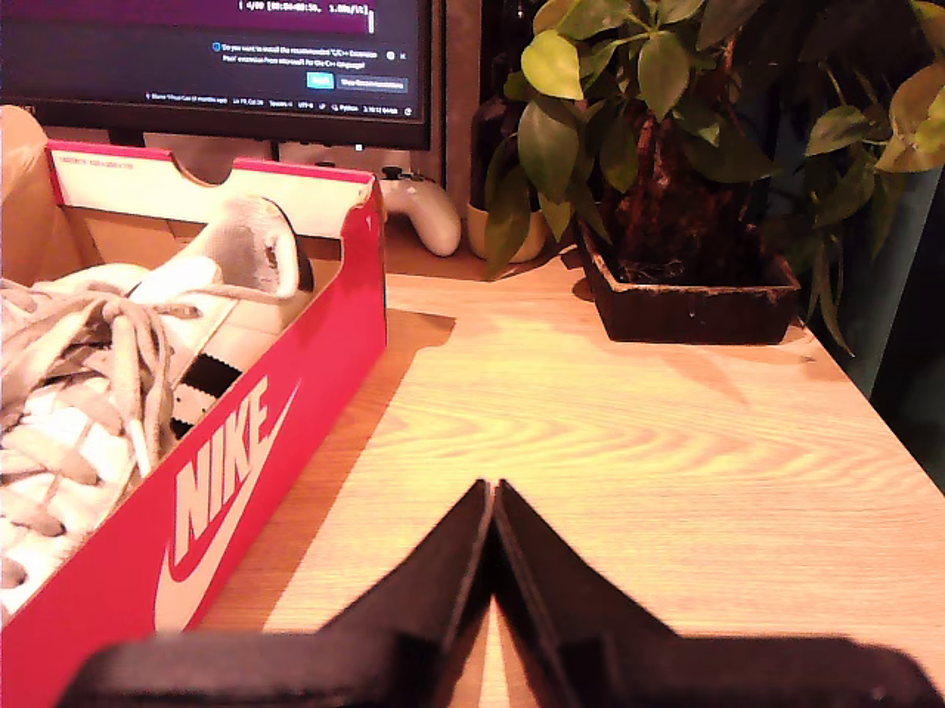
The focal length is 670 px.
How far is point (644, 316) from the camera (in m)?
0.429
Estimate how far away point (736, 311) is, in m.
0.425
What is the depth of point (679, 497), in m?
0.318
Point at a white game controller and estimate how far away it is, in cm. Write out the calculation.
Pixel: (420, 205)
Edge pixels: (395, 182), (460, 242)
Size in the image = sqrt((460 - 395)**2 + (242 - 182)**2) = 88 px
Real size ~ 7.3 cm
Distance = focal length * real size / size in the image = 670 * 7.3 / 88 = 55.6 cm
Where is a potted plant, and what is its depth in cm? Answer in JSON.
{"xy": [679, 193], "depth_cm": 46.3}
